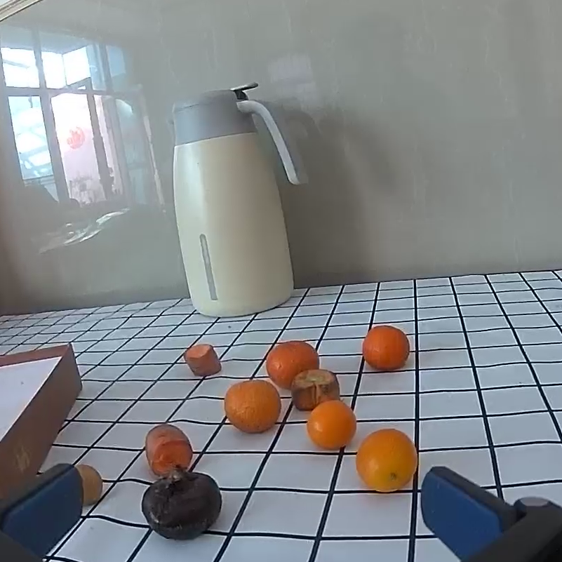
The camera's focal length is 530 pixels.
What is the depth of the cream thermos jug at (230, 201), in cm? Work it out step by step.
Physical size ≈ 12.7 cm
Endpoints: (174, 209), (279, 195)
Size in the image = sqrt((279 - 174)^2 + (209 - 195)^2) = 106 px
Depth = focal length * physical size / size in the image = 530 * 12.7 / 106 = 63.5 cm
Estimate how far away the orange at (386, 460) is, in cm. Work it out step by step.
Physical size ≈ 3.3 cm
Endpoints: (356, 460), (417, 460)
Size in the image = 417 - 356 = 61 px
Depth = focal length * physical size / size in the image = 530 * 3.3 / 61 = 28.7 cm
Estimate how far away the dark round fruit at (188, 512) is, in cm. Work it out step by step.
Physical size ≈ 3.5 cm
Endpoints: (165, 477), (201, 533)
Size in the image = sqrt((201 - 165)^2 + (533 - 477)^2) = 67 px
Depth = focal length * physical size / size in the image = 530 * 3.5 / 67 = 27.7 cm
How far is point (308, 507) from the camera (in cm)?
27.6
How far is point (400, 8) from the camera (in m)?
0.56
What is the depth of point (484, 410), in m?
0.33
